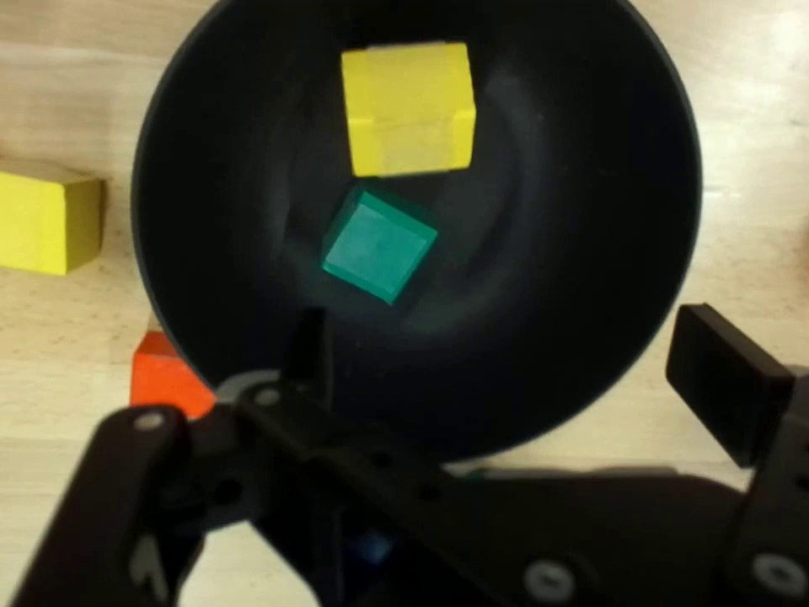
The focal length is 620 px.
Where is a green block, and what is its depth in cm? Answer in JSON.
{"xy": [379, 241], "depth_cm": 22.5}
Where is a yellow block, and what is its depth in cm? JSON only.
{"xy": [409, 95], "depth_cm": 19.5}
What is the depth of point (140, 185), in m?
0.168
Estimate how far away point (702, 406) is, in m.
0.148
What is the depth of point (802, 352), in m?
0.303
